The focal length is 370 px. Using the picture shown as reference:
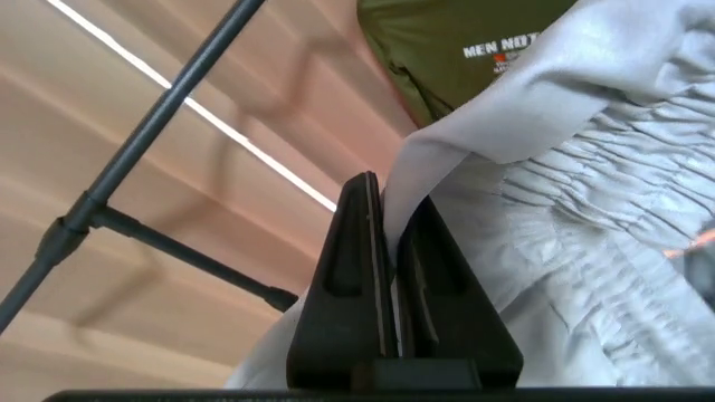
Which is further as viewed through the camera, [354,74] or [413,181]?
[354,74]

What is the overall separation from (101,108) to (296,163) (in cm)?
29.1

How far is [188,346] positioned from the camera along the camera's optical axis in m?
0.683

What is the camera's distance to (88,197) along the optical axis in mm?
380

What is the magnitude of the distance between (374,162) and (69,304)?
0.585 metres

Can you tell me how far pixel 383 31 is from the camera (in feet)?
2.043

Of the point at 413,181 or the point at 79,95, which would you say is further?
the point at 79,95

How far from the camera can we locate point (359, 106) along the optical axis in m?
0.674

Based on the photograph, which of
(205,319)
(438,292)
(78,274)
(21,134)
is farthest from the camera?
(205,319)

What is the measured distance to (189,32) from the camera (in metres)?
0.532

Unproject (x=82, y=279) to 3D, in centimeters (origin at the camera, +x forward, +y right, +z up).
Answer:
(57.5, -42.5, -12.3)

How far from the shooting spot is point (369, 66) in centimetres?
69.0

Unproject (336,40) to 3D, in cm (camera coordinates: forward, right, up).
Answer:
(63.7, -2.7, 28.0)

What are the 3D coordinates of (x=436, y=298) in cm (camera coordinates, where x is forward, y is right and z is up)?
(8.4, 1.9, -2.2)

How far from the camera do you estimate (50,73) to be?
47.0cm

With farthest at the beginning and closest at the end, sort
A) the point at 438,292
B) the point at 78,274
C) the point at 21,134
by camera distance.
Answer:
the point at 78,274 → the point at 21,134 → the point at 438,292

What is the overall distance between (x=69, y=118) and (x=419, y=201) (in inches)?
23.24

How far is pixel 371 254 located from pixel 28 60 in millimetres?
576

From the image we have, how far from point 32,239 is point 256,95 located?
1.255 ft

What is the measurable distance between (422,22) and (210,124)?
363 millimetres

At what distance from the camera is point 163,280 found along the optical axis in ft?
2.194

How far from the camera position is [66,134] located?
50.5 centimetres

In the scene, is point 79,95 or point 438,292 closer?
point 438,292
